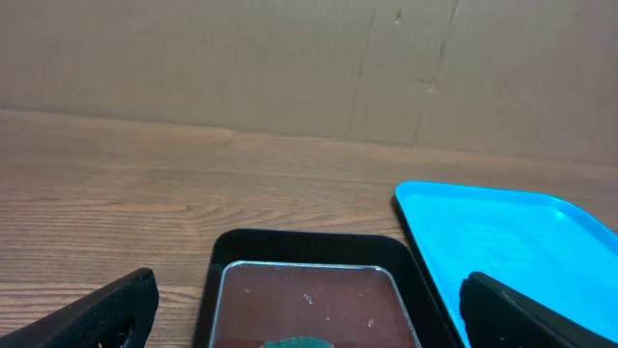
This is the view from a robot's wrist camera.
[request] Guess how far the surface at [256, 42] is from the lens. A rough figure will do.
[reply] ~0.53 metres.
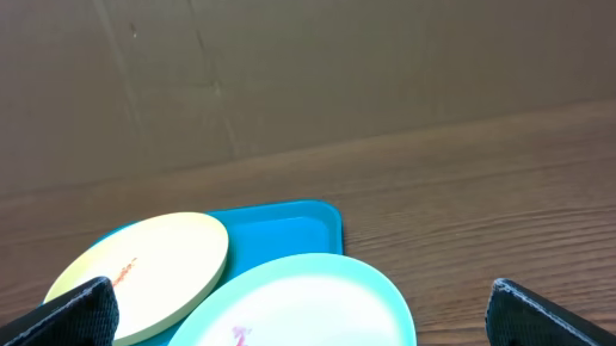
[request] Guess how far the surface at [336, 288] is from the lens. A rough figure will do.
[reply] ~0.34 metres.
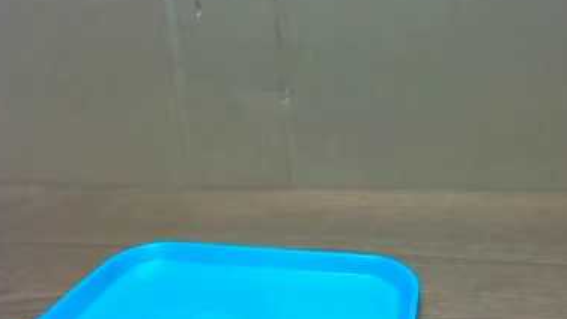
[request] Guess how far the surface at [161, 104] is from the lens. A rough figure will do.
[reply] ~0.68 metres.
